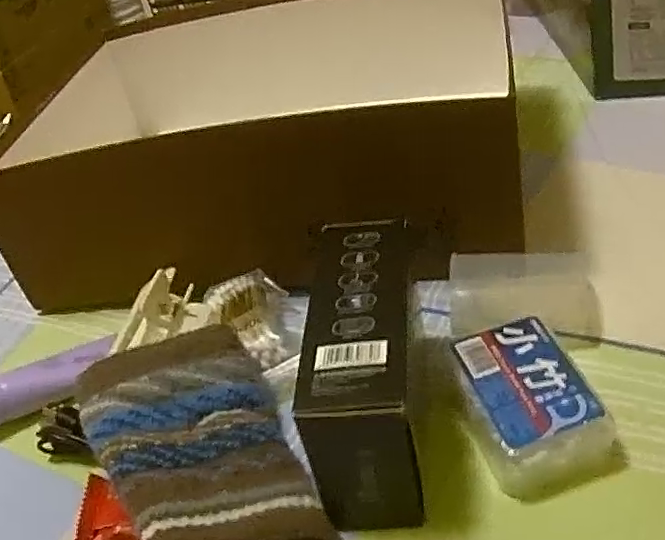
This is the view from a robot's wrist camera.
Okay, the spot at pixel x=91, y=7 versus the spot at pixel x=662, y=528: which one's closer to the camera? the spot at pixel x=662, y=528
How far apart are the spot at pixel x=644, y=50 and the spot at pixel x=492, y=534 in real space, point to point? 43.1 cm
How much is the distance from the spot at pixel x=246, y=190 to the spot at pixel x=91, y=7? 130.1 cm
